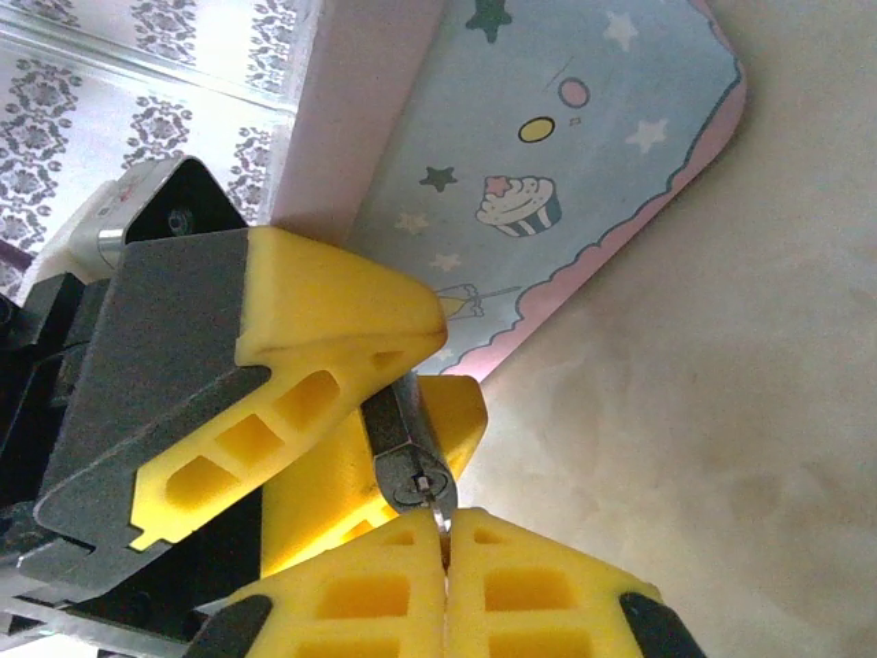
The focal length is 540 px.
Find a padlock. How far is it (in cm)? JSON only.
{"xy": [407, 473], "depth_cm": 9.7}
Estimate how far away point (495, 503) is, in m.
0.159
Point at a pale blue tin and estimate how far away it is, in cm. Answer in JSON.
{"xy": [576, 151], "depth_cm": 9.6}
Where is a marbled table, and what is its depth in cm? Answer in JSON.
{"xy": [713, 453], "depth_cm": 9.5}
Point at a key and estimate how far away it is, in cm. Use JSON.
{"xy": [437, 516], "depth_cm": 8.6}
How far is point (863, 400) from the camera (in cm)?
7.4
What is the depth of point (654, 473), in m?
0.106
